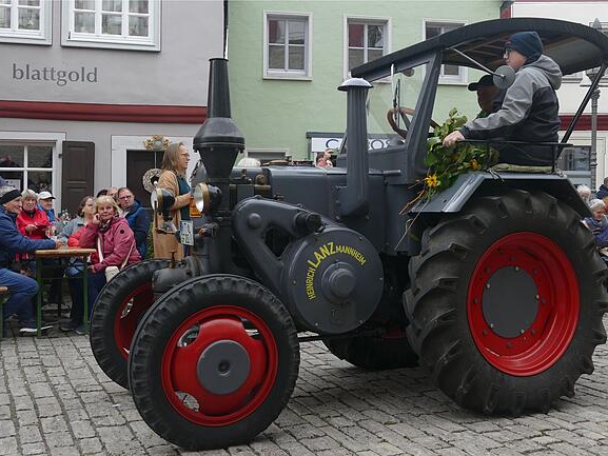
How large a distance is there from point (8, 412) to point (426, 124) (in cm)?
315

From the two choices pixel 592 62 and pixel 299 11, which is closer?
pixel 592 62

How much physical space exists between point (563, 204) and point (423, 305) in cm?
125

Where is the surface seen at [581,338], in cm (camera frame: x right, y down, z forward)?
(173, 69, 512)

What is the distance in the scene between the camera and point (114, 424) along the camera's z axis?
473 centimetres

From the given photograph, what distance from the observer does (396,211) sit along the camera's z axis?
5193mm

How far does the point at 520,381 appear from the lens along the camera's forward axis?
486cm

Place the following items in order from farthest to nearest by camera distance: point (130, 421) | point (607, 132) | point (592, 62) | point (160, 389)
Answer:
point (607, 132) → point (592, 62) → point (130, 421) → point (160, 389)

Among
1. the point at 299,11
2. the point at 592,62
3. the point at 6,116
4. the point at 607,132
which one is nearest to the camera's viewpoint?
the point at 592,62

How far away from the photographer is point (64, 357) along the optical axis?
698cm

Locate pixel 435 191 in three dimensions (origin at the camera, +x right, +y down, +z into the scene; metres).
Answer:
(0.80, -0.22, 4.97)

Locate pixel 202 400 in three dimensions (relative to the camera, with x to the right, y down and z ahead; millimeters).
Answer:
(-514, 878, 4164)

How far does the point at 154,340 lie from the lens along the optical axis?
404 cm

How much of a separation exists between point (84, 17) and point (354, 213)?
1041 cm

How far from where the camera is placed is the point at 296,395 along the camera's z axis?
17.9 ft

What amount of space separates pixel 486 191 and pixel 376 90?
1.17 m

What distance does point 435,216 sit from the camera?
16.5ft

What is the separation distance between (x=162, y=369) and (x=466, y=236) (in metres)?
1.88

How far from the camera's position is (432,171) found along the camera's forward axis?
5.06 metres

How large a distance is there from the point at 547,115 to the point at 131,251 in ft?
15.8

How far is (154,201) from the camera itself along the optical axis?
190 inches

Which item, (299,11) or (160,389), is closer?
(160,389)

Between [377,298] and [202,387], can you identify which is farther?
[377,298]
